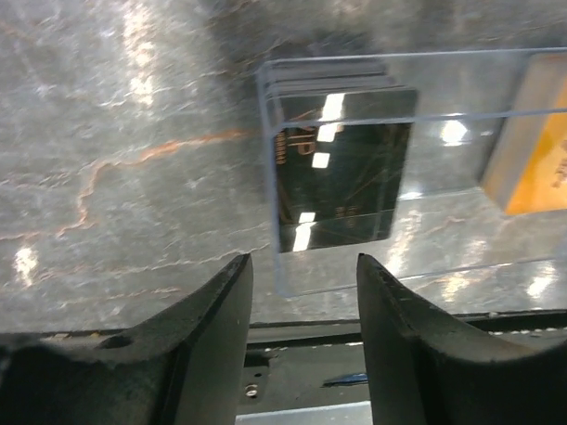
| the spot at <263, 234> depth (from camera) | 25 centimetres. |
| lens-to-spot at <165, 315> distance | 9 centimetres. |
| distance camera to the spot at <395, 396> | 9 centimetres. |
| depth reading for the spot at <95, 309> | 28 centimetres. |
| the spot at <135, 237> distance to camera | 24 centimetres. |
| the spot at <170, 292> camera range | 28 centimetres. |
